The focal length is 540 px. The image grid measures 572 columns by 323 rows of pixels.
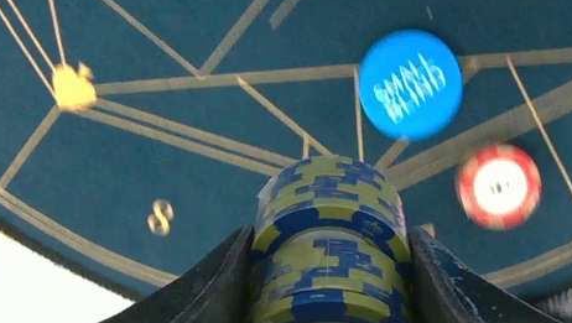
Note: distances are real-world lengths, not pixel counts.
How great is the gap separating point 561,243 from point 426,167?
0.087m

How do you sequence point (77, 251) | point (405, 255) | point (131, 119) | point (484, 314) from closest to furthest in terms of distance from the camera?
point (484, 314) < point (405, 255) < point (131, 119) < point (77, 251)

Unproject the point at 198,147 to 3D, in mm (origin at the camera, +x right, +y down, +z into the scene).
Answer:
(-44, -7, 283)

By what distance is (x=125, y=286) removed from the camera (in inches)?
12.11

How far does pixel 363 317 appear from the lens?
10.8cm

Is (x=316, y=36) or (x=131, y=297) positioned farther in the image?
(x=131, y=297)

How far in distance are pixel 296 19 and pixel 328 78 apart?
3.3 centimetres

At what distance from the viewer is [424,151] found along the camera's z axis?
0.273 metres

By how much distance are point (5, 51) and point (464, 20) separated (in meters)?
0.227

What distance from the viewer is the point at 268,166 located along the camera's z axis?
28.2 cm

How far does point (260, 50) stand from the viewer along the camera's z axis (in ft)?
0.874

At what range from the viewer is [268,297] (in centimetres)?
11.5

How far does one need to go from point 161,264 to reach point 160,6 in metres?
0.137

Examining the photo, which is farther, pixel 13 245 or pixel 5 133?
pixel 13 245

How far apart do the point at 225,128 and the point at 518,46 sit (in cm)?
15.1

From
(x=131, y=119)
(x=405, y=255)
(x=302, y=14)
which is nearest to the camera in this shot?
(x=405, y=255)

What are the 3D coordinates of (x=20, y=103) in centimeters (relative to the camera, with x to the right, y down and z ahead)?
(-13.4, -2.9, 28.5)

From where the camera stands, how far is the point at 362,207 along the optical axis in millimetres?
127

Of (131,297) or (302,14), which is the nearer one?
(302,14)

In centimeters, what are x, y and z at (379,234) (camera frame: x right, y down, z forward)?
(2.3, 1.7, 12.6)

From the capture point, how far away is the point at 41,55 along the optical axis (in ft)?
0.910

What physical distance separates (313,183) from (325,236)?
0.054 feet

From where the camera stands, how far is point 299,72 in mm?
268
